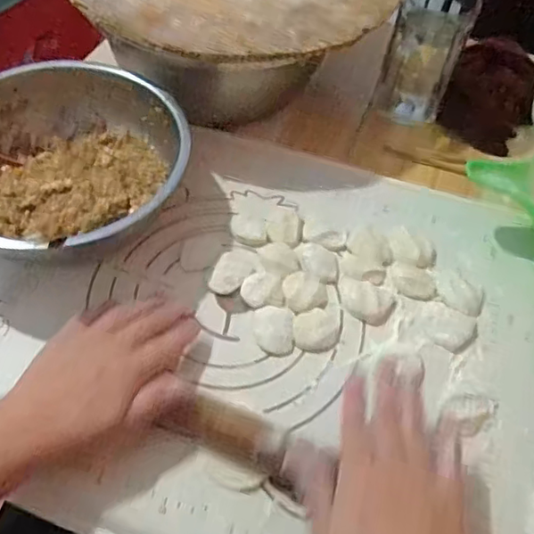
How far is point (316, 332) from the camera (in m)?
0.475
